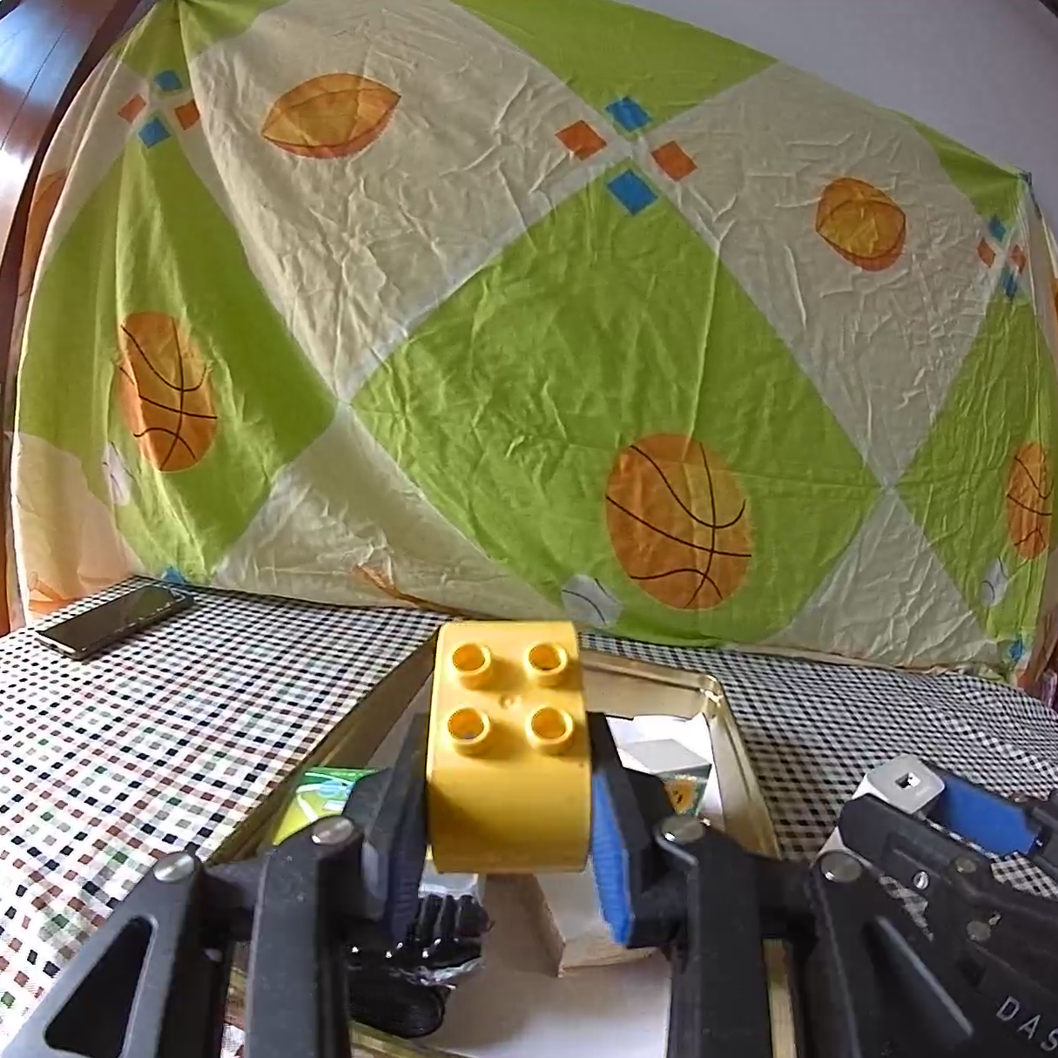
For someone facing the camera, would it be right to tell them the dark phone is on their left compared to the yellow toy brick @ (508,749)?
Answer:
No
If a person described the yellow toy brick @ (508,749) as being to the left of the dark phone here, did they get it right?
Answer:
No
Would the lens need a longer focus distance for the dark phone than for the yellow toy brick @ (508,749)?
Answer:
Yes
